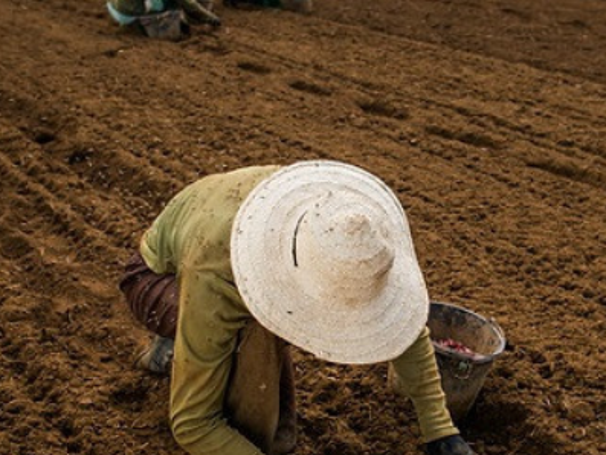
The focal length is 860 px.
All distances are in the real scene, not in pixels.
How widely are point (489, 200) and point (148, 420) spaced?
6.91ft

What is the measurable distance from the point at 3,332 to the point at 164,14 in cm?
405

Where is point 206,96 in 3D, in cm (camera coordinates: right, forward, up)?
(-59, 544, 81)

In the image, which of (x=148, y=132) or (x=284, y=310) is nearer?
(x=284, y=310)

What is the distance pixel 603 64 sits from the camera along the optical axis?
6.46 m

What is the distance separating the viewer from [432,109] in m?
5.36

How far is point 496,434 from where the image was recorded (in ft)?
9.08

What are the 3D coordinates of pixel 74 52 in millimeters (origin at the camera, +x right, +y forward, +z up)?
(-1627, 6307, 1248)

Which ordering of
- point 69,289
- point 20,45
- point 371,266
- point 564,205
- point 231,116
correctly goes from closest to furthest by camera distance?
point 371,266 < point 69,289 < point 564,205 < point 231,116 < point 20,45

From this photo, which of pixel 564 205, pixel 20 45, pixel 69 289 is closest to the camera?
pixel 69 289

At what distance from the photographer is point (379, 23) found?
7600mm

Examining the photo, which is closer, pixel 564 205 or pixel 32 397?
pixel 32 397

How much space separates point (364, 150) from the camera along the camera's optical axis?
4.72 m

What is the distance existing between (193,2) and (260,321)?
5.64m

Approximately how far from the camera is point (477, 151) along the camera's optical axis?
4724 millimetres

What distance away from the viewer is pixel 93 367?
301cm

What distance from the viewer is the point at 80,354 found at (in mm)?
3072

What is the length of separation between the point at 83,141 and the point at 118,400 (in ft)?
7.02

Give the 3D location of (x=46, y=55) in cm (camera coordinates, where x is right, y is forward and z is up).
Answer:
(-178, 619, 120)

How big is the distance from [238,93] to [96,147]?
1.21 metres

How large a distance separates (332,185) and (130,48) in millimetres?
4929

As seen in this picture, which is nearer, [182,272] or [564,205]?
[182,272]

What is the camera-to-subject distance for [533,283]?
137 inches
